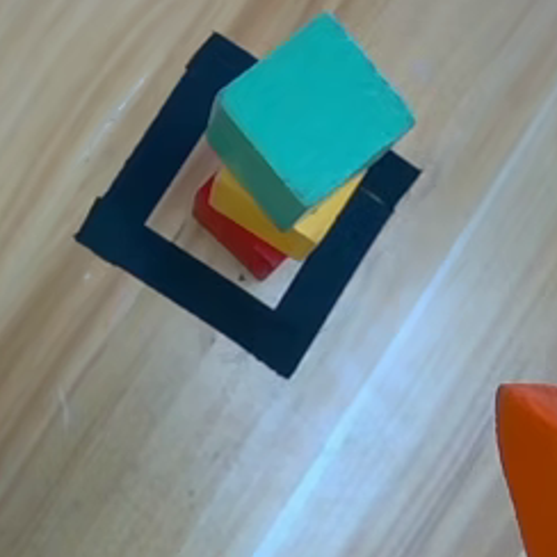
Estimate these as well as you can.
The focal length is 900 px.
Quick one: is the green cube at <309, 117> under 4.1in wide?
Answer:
Yes
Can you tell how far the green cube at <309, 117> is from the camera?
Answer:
About 9.6in
